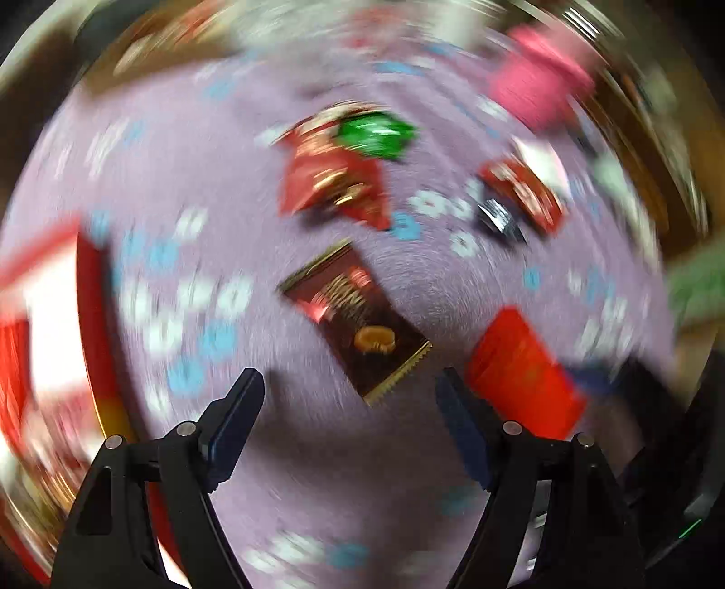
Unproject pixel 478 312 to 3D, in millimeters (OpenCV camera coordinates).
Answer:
(74, 9, 149)

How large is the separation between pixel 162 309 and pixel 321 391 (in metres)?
0.093

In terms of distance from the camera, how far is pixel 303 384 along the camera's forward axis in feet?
0.414

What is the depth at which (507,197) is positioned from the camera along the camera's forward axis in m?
0.163

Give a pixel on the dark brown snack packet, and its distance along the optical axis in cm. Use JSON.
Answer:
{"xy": [357, 321], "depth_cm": 13.1}

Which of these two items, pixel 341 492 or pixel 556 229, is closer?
pixel 341 492

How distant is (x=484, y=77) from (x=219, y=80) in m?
0.290

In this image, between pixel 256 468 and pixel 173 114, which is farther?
pixel 173 114

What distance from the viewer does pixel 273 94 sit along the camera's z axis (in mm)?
173

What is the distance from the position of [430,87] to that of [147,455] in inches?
12.23

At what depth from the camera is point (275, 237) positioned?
14.3 centimetres

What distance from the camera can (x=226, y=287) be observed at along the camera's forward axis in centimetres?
13.2

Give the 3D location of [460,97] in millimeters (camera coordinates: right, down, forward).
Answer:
(106, -191, 201)

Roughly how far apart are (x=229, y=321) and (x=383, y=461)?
10.3 cm

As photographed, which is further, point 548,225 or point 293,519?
point 548,225

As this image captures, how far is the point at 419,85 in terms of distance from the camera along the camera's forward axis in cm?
19.6

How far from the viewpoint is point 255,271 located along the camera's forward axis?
0.449 feet

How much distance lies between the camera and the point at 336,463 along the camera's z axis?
0.386ft
